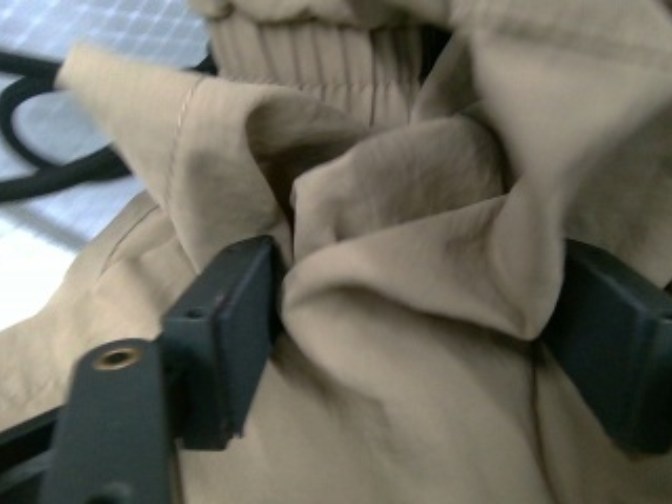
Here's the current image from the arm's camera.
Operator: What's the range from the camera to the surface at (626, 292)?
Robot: 2.8 inches
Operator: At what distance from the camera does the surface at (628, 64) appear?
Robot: 2.7 inches
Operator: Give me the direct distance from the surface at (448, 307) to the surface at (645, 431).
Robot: 1.5 inches
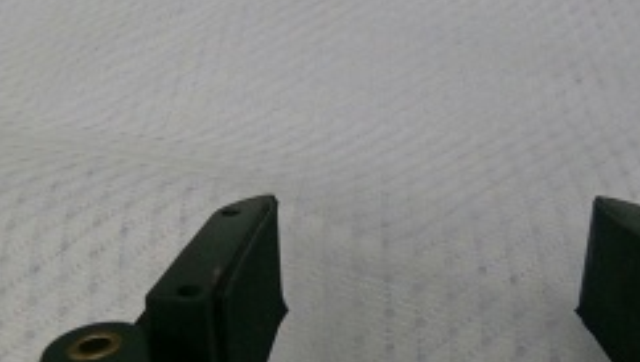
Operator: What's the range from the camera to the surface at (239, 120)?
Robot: 6.9 inches
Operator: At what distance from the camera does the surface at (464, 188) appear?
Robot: 5.7 inches
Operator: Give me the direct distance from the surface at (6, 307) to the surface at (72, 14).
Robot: 4.9 inches
